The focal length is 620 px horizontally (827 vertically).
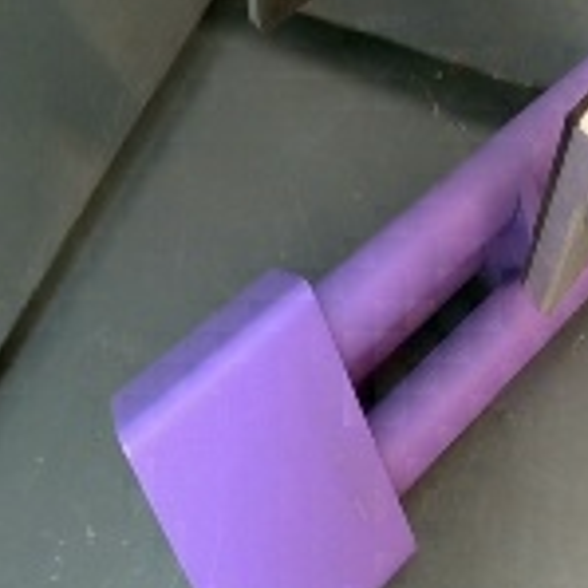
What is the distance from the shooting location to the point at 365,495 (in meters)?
0.127

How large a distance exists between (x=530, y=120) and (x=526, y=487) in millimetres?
70

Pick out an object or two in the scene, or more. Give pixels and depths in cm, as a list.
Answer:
- matte grey floor (108, 309): 19.2 cm

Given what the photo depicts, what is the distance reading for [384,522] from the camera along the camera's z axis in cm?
12.9

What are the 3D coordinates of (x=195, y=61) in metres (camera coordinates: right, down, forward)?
(-0.036, -0.065, 0.230)

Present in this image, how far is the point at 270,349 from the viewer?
11.8cm

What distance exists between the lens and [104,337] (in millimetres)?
188

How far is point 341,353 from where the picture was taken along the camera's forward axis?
0.427ft

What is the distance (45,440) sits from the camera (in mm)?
177

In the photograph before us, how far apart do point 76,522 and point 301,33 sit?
0.476ft

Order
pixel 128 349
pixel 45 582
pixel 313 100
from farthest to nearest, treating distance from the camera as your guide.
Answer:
pixel 313 100, pixel 128 349, pixel 45 582

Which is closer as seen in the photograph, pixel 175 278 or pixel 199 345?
pixel 199 345

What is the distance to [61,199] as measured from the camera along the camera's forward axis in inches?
7.65

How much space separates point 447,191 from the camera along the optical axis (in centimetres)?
14.1

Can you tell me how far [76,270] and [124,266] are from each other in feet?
0.048

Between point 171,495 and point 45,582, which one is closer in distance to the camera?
point 171,495

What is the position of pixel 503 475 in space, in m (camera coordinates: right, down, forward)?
(0.054, 0.035, 0.156)

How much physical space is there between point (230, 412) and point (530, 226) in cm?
7.8
